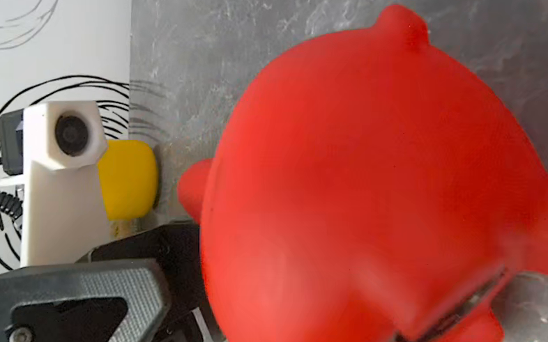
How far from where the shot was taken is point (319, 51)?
0.136m

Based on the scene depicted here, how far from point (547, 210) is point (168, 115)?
402mm

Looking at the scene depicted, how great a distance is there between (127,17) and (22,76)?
16.1 cm

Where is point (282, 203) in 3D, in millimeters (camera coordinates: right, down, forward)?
(2, 8, 124)

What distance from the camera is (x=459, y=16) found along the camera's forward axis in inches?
7.35

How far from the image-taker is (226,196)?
136mm

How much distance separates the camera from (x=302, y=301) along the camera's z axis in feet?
0.398

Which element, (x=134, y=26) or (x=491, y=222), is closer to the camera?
(x=491, y=222)

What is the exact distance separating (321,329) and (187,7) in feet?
1.248

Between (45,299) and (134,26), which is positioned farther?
(134,26)

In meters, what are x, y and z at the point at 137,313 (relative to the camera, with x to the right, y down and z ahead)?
(-0.046, 0.044, 0.160)

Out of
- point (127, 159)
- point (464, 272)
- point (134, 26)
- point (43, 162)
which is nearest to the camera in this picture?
point (464, 272)

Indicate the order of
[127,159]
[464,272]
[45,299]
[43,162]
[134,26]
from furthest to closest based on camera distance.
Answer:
[134,26], [127,159], [43,162], [45,299], [464,272]

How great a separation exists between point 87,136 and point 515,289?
0.202 m

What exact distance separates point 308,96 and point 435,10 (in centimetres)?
10.1

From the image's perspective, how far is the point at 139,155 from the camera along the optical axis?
19.38 inches

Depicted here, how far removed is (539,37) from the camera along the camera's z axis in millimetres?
160

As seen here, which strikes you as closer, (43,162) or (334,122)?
(334,122)

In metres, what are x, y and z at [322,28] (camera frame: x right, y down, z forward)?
(0.027, -0.076, 0.263)

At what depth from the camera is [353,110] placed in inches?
4.85

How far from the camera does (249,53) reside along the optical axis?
0.336 m

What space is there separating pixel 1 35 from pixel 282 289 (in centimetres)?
62.6

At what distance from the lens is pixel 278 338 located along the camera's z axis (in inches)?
4.92
